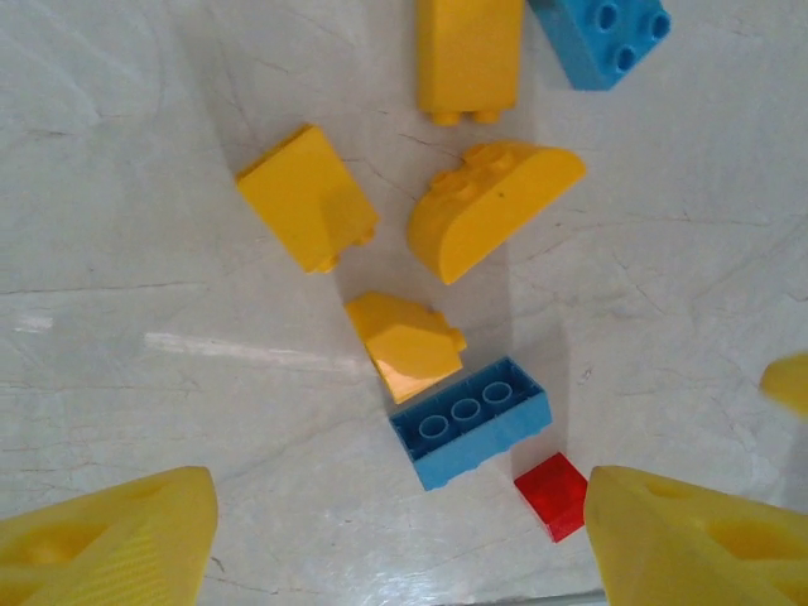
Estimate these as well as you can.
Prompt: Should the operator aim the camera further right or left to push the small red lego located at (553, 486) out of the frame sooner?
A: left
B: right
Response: A: left

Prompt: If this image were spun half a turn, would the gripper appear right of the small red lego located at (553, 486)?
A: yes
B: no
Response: A: yes

